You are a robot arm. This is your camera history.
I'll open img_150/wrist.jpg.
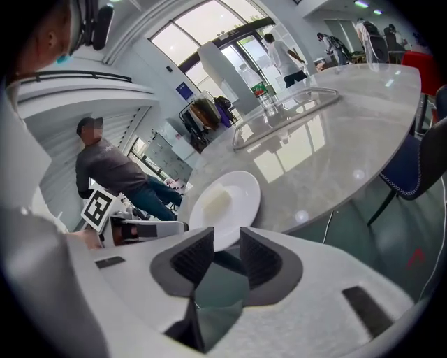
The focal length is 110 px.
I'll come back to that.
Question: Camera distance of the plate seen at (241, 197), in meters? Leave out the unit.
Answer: 0.167

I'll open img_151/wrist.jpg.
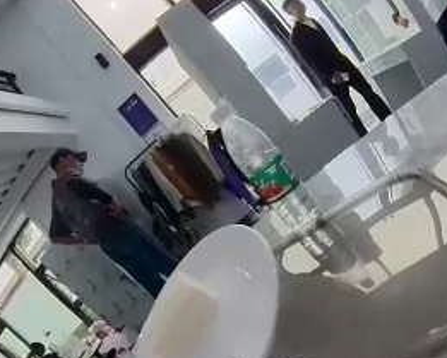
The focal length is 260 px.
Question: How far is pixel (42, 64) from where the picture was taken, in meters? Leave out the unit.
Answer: 3.070

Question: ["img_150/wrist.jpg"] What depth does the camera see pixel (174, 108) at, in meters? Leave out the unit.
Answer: 2.573

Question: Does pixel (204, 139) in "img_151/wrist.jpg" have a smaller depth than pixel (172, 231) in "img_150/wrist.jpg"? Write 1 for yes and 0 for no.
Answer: 0

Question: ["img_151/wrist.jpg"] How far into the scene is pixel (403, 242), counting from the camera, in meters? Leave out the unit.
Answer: 0.215

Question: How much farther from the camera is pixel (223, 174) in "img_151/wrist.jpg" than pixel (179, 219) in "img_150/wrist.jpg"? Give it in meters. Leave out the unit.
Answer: 2.546

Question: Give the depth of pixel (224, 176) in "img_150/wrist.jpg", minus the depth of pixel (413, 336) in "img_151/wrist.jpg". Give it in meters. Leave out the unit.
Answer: 0.101

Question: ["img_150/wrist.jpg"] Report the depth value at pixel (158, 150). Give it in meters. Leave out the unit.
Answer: 2.774

